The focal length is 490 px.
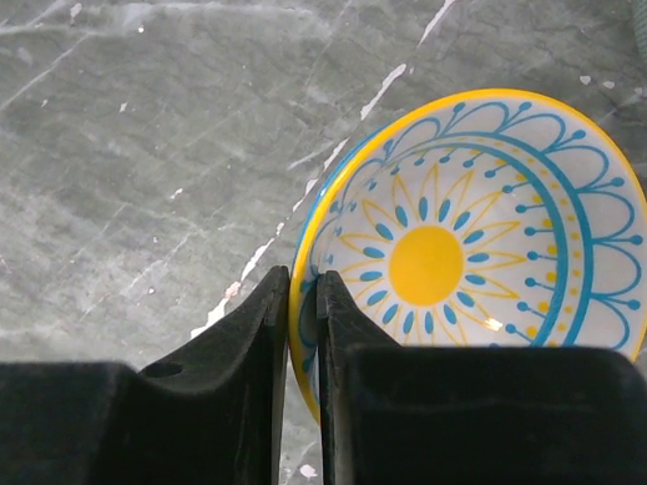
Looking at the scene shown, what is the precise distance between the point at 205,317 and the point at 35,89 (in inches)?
5.30

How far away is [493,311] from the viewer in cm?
20.2

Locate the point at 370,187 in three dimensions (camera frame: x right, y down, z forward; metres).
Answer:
(0.018, -0.021, 0.187)

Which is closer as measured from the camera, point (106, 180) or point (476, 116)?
point (476, 116)

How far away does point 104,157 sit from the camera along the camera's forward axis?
23.0cm

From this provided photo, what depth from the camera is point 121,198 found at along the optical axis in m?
0.23

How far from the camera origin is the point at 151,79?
0.22 meters

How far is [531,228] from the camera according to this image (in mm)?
191

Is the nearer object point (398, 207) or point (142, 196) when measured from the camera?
point (398, 207)

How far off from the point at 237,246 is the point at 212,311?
0.113 ft

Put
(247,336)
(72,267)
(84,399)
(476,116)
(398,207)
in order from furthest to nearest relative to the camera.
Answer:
(72,267)
(398,207)
(476,116)
(247,336)
(84,399)

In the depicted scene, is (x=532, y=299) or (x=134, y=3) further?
(x=134, y=3)

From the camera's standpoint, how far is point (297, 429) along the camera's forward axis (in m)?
0.25

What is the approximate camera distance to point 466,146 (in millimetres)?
176

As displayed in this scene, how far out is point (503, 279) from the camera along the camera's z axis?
200 millimetres

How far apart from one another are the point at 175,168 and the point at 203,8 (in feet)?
0.24

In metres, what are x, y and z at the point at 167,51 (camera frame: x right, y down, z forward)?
(-0.072, -0.088, 0.220)

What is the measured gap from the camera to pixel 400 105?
0.718ft

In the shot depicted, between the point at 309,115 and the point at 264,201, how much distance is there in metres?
0.04

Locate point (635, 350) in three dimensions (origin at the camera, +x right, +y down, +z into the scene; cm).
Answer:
(10.8, 3.7, 16.9)

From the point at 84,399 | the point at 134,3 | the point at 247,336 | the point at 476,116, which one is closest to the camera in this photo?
the point at 84,399

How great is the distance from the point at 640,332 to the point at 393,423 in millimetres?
173

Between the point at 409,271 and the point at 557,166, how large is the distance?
69 mm
